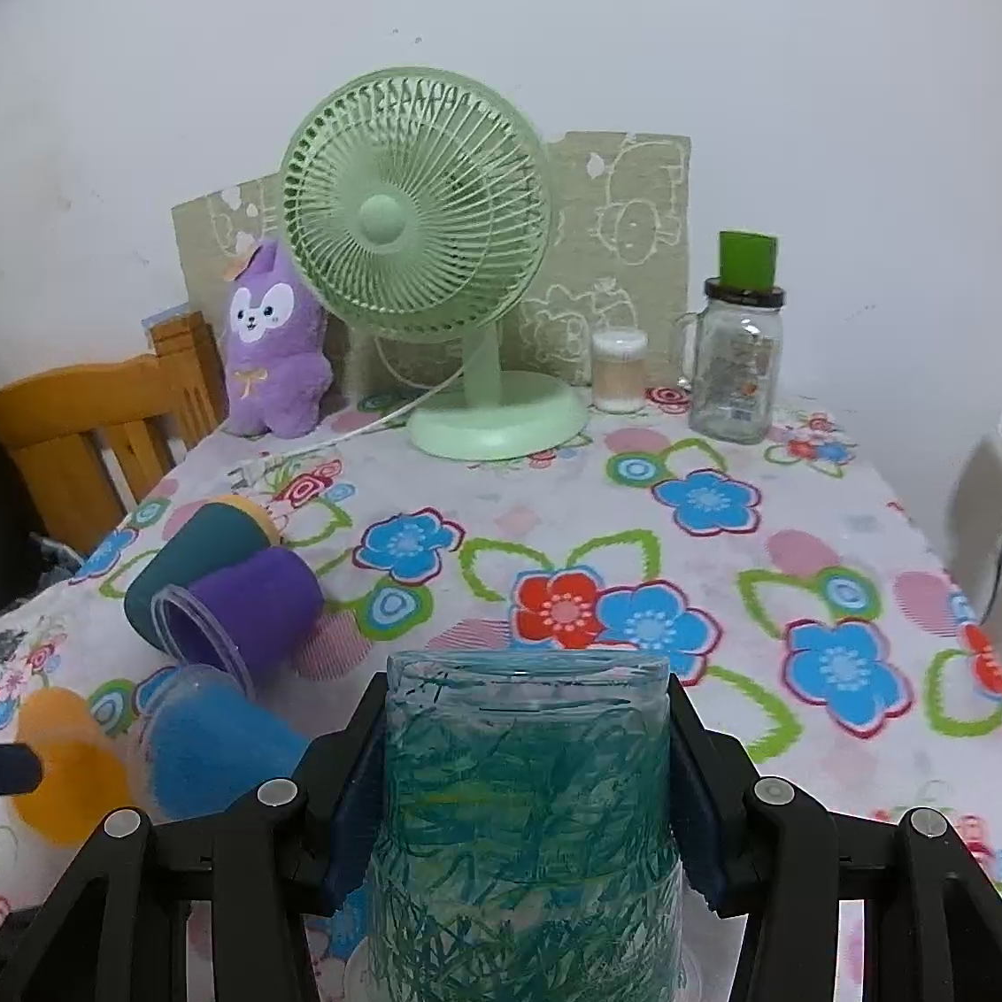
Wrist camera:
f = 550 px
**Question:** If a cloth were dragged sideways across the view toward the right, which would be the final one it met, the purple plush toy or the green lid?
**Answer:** The green lid.

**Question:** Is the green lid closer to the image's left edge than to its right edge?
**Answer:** No.

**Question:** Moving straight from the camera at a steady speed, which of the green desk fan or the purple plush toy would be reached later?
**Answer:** The purple plush toy.

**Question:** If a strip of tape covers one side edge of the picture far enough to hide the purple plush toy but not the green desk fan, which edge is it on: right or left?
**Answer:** Left.

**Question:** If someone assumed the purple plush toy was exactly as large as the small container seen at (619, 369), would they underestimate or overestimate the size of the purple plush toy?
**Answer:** Underestimate.

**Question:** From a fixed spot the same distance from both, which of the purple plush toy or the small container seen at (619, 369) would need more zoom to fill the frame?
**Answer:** The small container.

